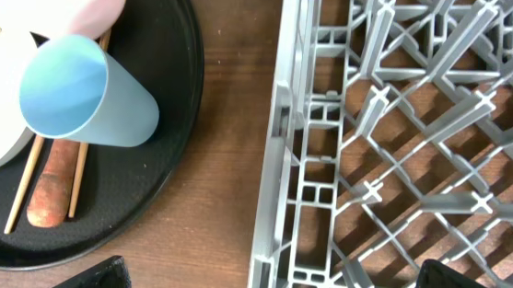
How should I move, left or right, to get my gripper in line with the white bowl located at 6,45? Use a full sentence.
To center on the white bowl located at 6,45, the arm must translate left.
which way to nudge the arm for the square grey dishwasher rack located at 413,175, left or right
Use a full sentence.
Horizontally, the square grey dishwasher rack located at 413,175 is offset from the gripper to the right.
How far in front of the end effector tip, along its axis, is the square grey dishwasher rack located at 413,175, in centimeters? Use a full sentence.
Depth-wise, along the approach, the square grey dishwasher rack located at 413,175 lies in front of the fingers by 14.6 centimeters.
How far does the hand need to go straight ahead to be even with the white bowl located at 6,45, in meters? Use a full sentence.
The forward distance from the fingertips along the approach axis to the white bowl located at 6,45 is 0.282 meters.
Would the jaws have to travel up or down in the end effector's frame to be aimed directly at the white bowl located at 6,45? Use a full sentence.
In the gripper's own frame, the vertical direction toward the white bowl located at 6,45 is up.
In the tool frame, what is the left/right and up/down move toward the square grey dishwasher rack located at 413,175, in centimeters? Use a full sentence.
The sideways and vertical offset from the gripper's axis to the square grey dishwasher rack located at 413,175 is 11.7 centimeters right and 3.8 centimeters down.
